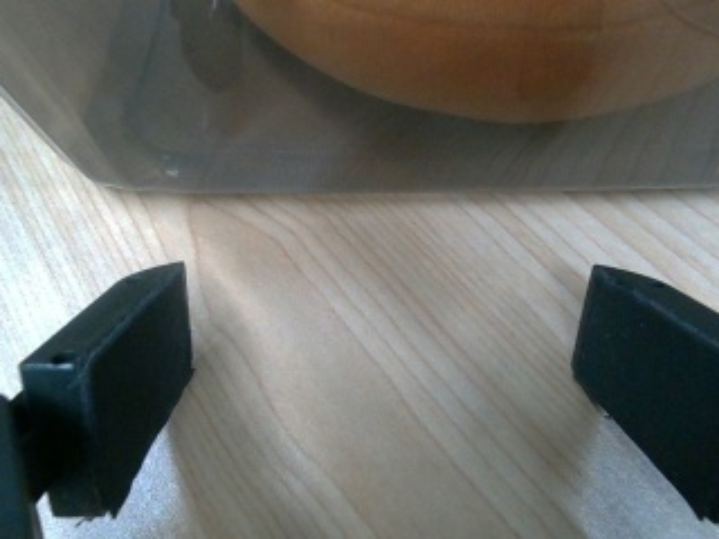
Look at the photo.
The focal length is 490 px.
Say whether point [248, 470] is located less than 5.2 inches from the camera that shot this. yep
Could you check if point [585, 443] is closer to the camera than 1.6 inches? nope
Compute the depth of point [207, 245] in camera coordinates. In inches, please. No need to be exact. 4 inches
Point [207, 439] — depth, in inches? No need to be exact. 4 inches
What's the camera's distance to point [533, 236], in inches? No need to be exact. 5 inches
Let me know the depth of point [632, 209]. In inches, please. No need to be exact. 5 inches
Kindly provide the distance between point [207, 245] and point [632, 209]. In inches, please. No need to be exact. 4 inches
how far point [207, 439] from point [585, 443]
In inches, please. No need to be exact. 3 inches
